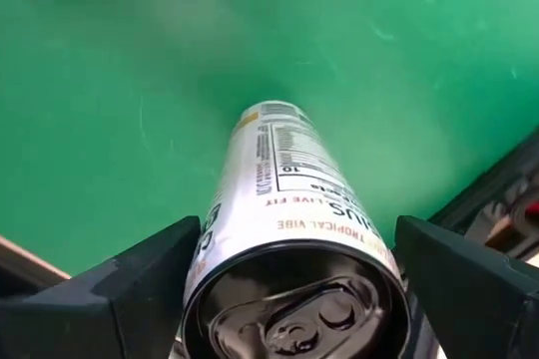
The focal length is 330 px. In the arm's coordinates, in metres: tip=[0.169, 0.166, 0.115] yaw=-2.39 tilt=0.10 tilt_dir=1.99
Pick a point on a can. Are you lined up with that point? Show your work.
Can: pixel (287, 219)
Going straight down, the gripper lands at: (308, 235)
Error right in the picture ≈ -0.007 m
Error up in the picture ≈ 0.023 m
Picture right, in the arm's axes = (cos(yaw), sin(yaw)) = (cos(-2.39), sin(-2.39)) = (-0.731, -0.683)
Picture up, in the arm's axes = (-sin(yaw), cos(yaw)) = (0.683, -0.731)
Move = error right × picture right + error up × picture up = -0.007 × (-0.731, -0.683) + 0.023 × (0.683, -0.731) = (0.021, -0.012) m
Target = tip + move = (0.169, 0.166) + (0.021, -0.012) = (0.190, 0.154) m
Length of the move = √(0.021² + (-0.012)²) = 0.024 m
Lined up (within 0.02 m)? 0.024 ≥ 0.02, so no
